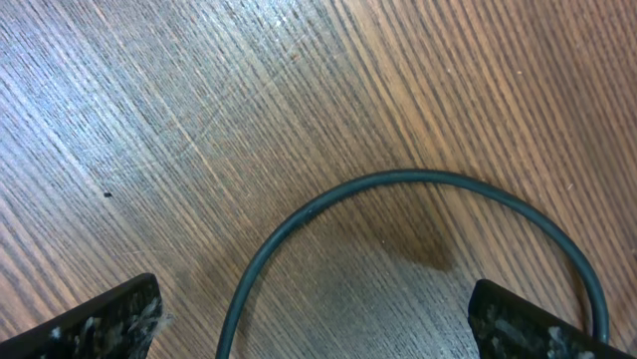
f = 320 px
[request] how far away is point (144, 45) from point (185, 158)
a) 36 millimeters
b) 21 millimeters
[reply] a)
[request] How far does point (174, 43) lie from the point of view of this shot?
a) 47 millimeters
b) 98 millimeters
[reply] b)
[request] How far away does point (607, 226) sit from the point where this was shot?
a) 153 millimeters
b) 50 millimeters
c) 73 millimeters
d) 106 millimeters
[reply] d)
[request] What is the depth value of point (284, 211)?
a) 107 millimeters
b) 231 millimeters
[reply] a)
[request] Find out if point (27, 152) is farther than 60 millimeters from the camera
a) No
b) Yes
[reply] b)
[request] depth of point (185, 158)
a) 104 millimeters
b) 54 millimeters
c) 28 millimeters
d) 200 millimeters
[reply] a)
